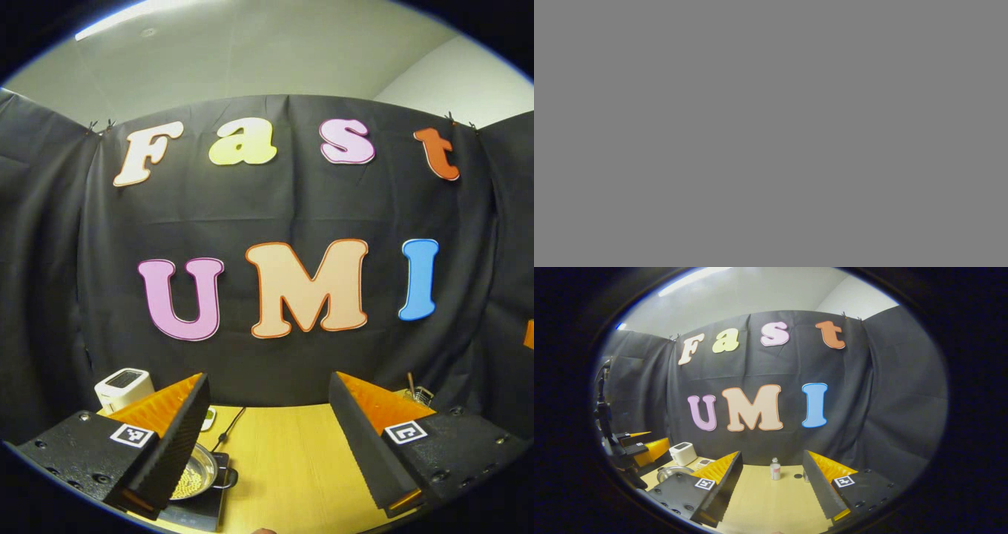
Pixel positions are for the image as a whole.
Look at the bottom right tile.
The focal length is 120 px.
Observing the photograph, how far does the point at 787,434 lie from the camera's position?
2.410 feet

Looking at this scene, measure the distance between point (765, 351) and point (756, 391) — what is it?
29.0 centimetres

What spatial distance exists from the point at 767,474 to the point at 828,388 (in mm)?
757

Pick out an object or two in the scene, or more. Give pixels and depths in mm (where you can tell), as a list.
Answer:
- dark round cap (798, 476): 626 mm
- pot (670, 472)
- small bottle (774, 469): 582 mm

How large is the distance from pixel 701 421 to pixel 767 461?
23.16 inches

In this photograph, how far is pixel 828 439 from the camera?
27.82 inches

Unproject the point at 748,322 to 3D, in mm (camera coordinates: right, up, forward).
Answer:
(-163, 648, 643)

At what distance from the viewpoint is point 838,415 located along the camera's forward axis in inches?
26.87

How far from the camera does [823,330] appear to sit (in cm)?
60.6

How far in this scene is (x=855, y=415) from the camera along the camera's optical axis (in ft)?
2.219

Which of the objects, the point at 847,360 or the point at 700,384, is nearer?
the point at 847,360

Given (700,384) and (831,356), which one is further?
(700,384)

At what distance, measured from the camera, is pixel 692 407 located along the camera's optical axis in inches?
29.81

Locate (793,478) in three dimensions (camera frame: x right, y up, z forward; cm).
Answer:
(14.3, -54.1, 60.6)

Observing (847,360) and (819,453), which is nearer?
(847,360)

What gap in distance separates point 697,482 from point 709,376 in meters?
0.812

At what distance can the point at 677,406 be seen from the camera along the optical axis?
2.529 ft

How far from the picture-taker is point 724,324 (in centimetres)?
66.5
